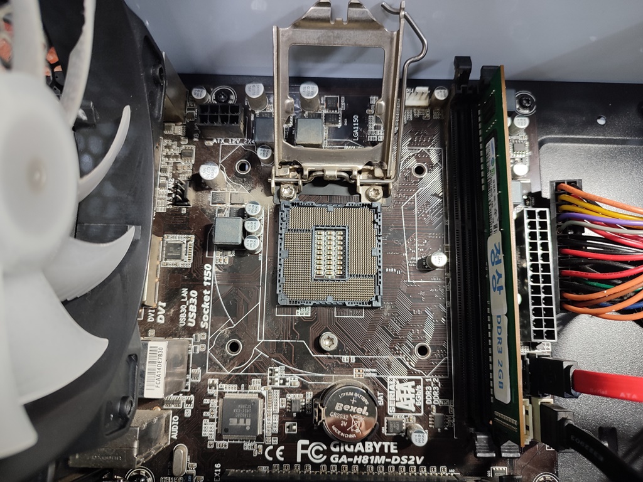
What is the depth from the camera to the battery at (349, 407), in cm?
17.0
